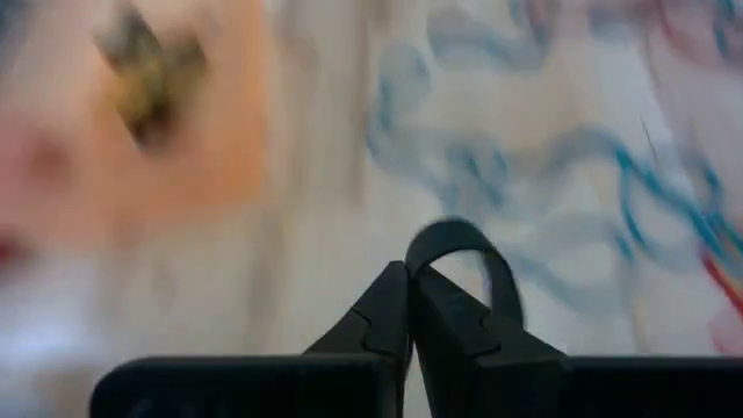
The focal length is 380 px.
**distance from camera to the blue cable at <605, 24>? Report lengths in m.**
0.255m.

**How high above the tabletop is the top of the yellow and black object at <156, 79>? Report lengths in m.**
0.021m.

